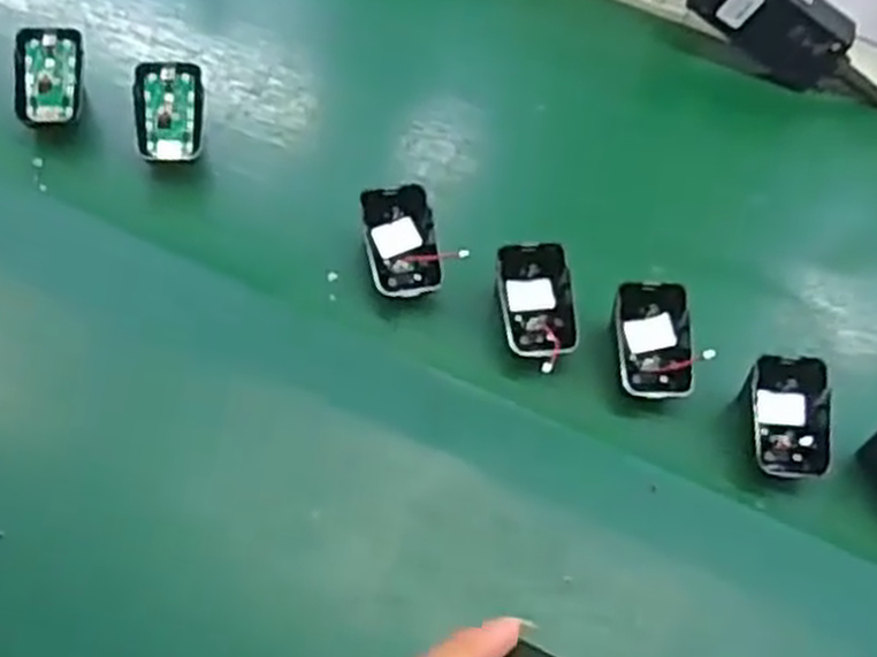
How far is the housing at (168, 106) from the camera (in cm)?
60.4
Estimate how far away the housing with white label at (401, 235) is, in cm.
55.8
